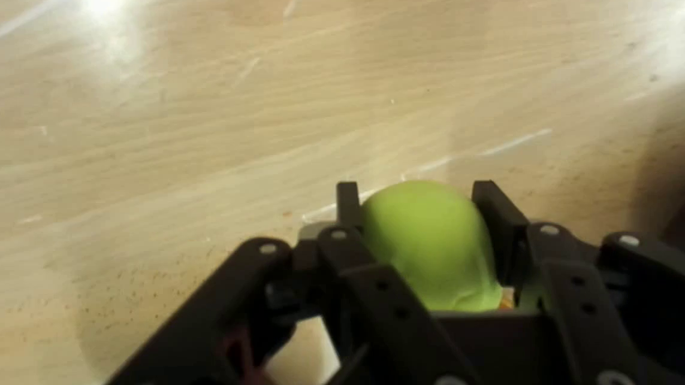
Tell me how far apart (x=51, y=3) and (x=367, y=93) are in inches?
6.01

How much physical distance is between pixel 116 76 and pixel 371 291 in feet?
0.637

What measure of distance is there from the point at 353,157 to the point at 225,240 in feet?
0.309

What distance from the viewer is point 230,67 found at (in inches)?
8.48

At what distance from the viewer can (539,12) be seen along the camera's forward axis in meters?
0.192

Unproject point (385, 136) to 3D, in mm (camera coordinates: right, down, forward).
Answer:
(22, -29, 224)

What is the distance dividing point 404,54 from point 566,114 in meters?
0.084

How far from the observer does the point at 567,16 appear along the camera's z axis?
19.2 cm

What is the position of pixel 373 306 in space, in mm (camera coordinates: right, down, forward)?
(6, 22, 85)

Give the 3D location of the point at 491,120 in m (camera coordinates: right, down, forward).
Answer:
(0.073, -0.035, 0.215)

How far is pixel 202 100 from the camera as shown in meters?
0.224

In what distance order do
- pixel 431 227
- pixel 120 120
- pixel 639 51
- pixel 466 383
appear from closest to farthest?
pixel 466 383
pixel 431 227
pixel 639 51
pixel 120 120

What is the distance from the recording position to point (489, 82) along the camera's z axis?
20.7cm

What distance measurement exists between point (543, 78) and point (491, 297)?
11.9cm

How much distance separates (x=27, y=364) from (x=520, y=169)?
36.8cm

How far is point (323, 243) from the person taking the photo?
11.9 centimetres

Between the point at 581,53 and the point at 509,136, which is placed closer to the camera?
the point at 581,53

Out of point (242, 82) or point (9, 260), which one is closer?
point (242, 82)

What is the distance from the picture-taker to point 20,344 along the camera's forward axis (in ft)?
1.046

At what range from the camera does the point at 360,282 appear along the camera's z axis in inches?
3.68

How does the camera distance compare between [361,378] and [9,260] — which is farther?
[9,260]

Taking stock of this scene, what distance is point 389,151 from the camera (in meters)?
0.227

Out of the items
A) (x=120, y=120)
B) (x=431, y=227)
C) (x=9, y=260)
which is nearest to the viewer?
(x=431, y=227)
